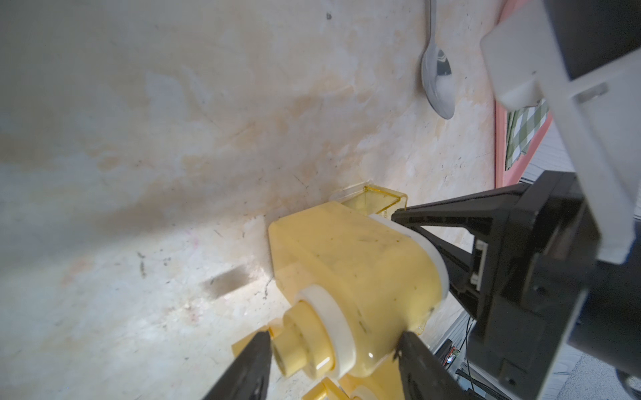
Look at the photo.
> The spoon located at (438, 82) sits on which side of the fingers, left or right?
right
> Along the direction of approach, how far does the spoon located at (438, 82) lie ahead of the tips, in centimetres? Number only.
13.9
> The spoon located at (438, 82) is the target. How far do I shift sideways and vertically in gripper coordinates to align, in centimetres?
right by 9.1 and up by 9.0
